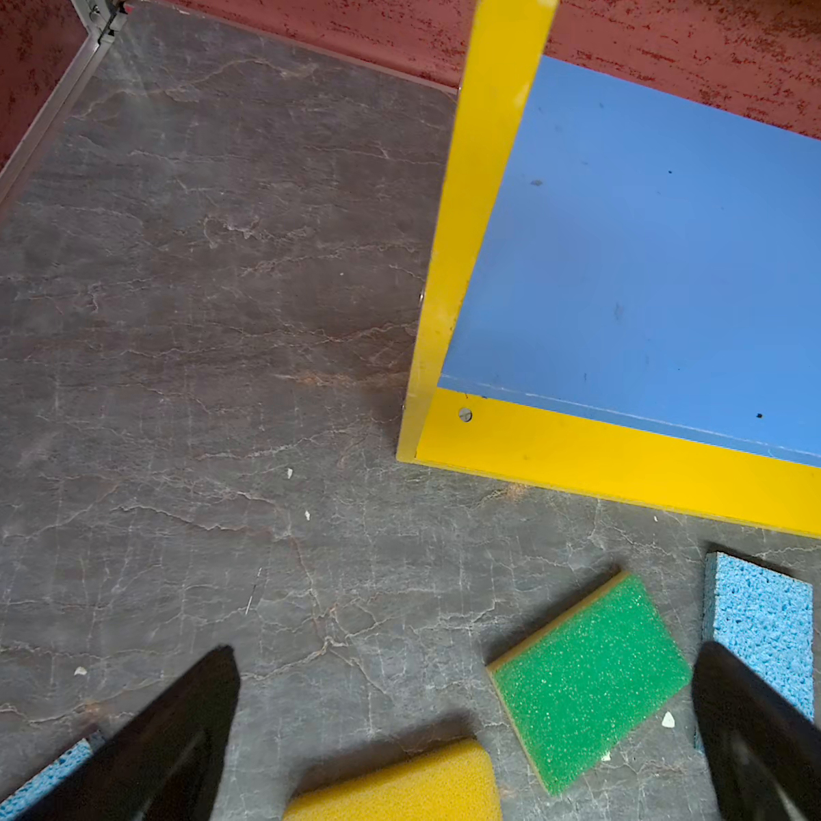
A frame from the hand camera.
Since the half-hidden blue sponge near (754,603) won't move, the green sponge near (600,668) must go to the right in the image to meet it.
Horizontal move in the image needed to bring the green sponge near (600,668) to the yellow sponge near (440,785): left.
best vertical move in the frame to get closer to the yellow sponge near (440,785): down
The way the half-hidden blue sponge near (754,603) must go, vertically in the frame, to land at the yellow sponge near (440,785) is down.
